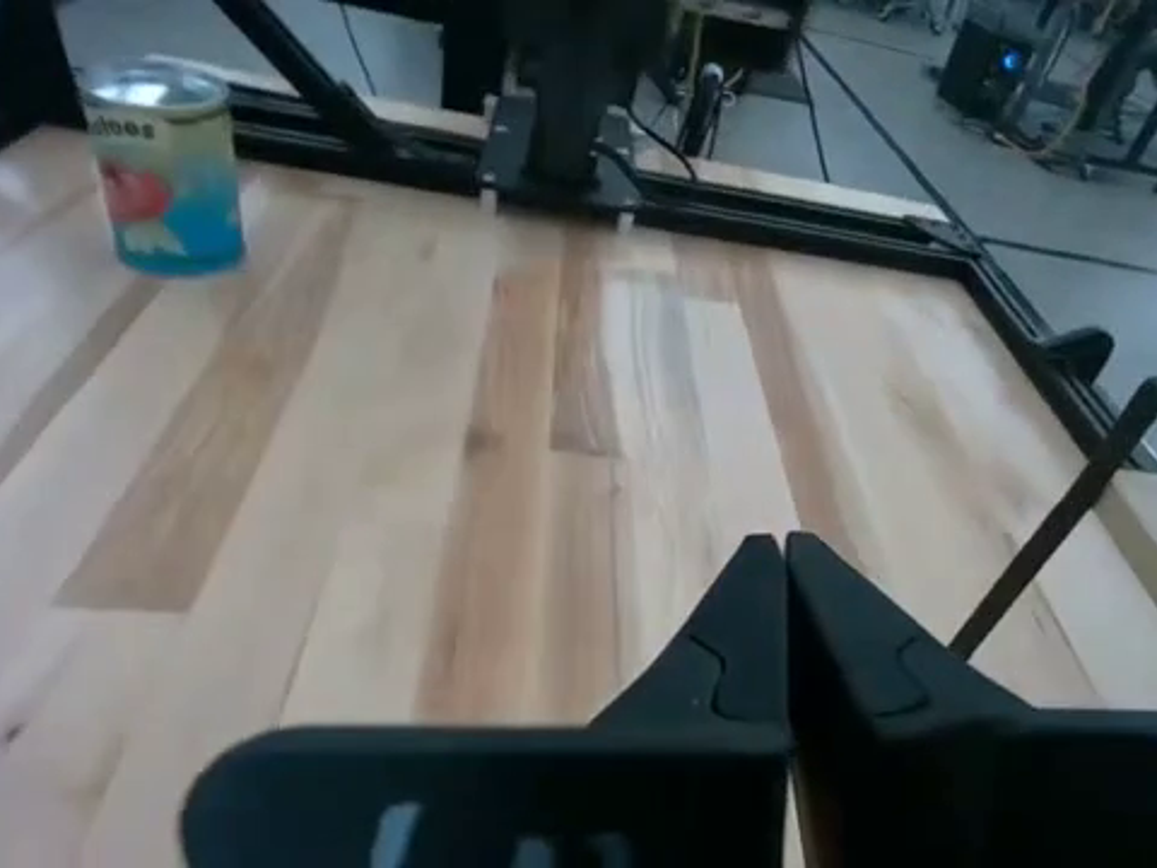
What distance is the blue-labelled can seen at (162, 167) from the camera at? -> 0.418 metres
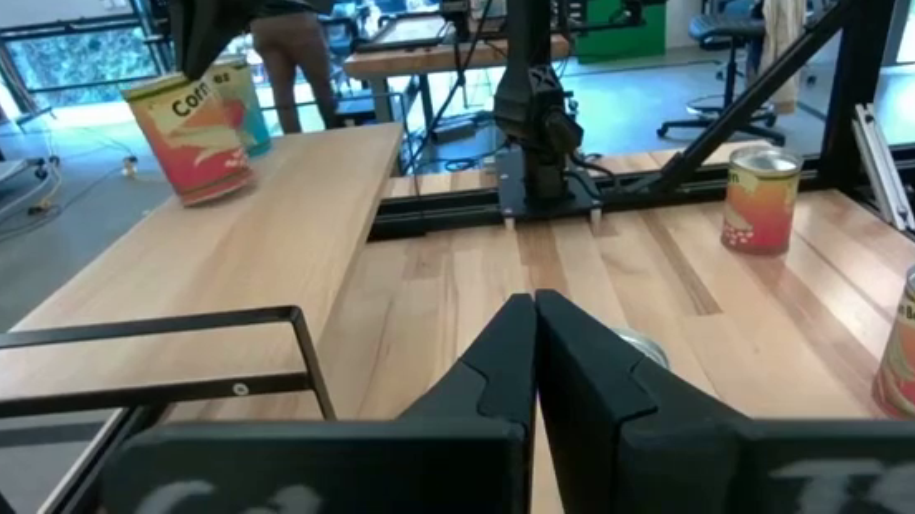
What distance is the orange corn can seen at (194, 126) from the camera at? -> 0.420 metres
